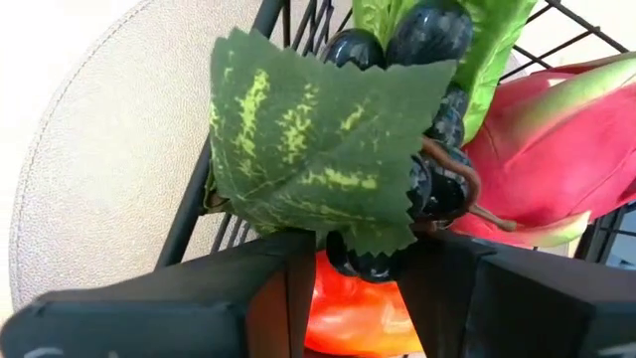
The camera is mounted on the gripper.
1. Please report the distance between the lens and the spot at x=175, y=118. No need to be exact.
19 cm
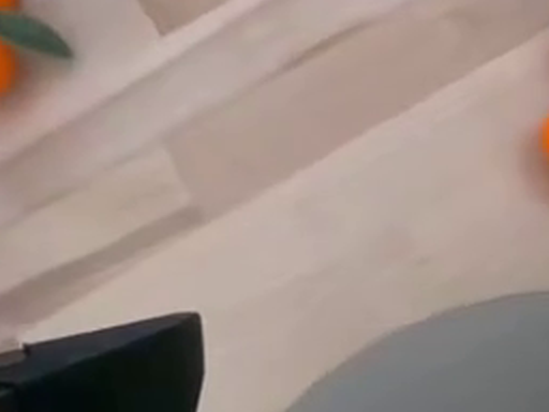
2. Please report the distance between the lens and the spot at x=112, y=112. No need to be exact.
35 cm
